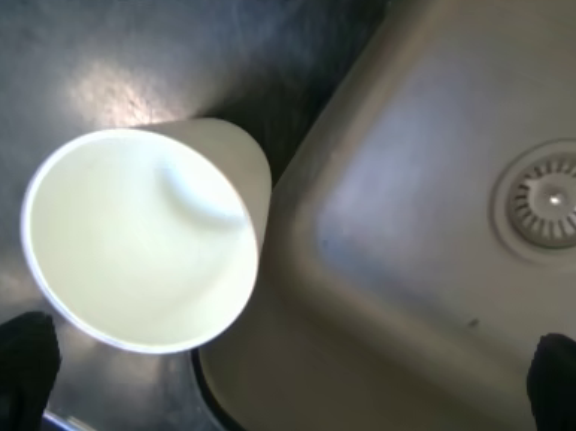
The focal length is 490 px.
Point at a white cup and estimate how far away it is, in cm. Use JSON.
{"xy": [144, 212], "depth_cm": 21.4}
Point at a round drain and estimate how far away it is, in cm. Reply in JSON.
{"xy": [566, 211], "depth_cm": 38.6}
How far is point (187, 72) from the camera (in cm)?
22.0
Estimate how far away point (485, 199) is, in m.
0.388
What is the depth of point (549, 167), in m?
0.377
